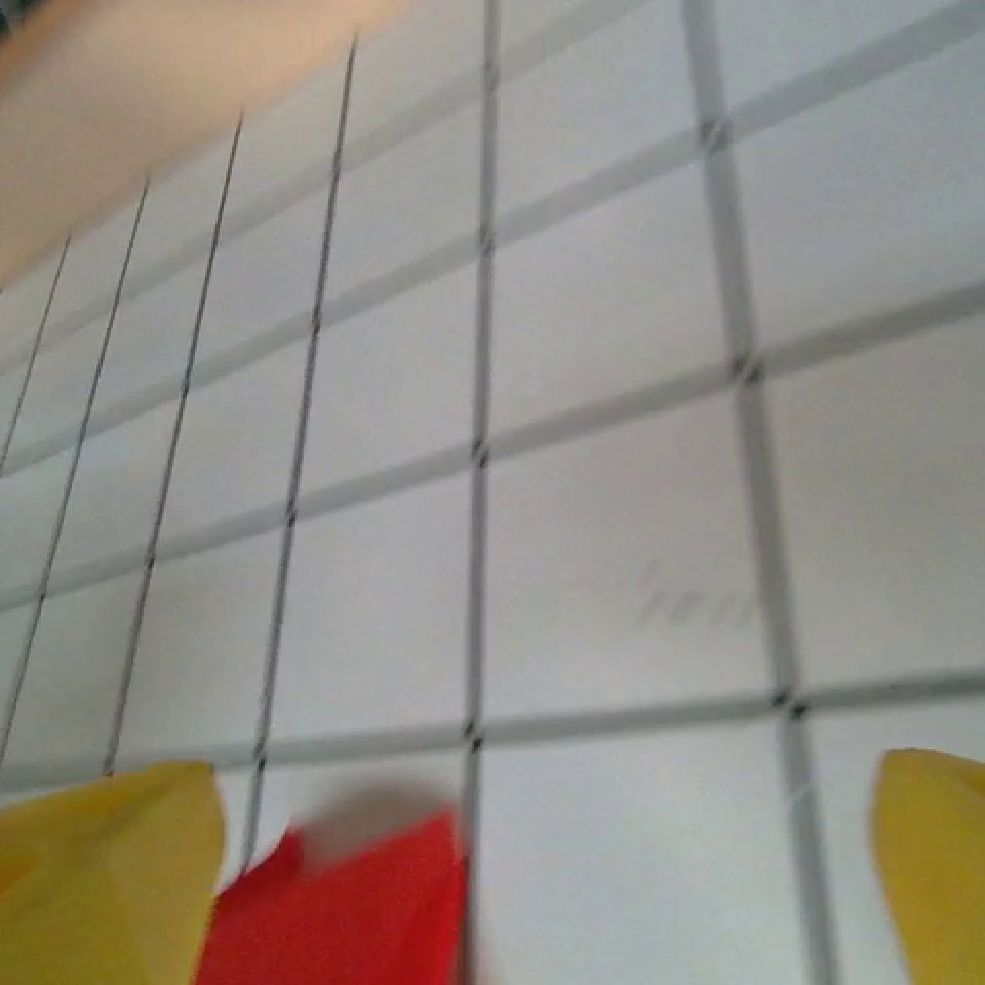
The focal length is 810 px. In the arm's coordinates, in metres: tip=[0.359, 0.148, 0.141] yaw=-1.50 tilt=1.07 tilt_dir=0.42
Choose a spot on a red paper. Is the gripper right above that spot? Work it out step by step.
Red paper: pixel (372, 918)
Going straight down, the gripper lands at: (830, 870)
Gap right in the picture ≈ -0.123 m
Gap up in the picture ≈ -0.007 m
Picture right, in the arm's axes = (cos(yaw), sin(yaw)) = (cos(-1.50), sin(-1.50)) = (0.071, -0.997)
Picture up, in the arm's axes = (-sin(yaw), cos(yaw)) = (0.997, 0.071)
Move = gap right · picture right + gap up · picture up = -0.123 · (0.071, -0.997) + (-0.007) · (0.997, 0.071) = (-0.016, 0.122) m
Goal = tip + move = (0.359, 0.148) + (-0.016, 0.122) = (0.343, 0.270) m
Length of the move = √((-0.016)² + 0.122²) = 0.123 m
Lined up (within 0.02 m)? 0.123 ≥ 0.02, so no
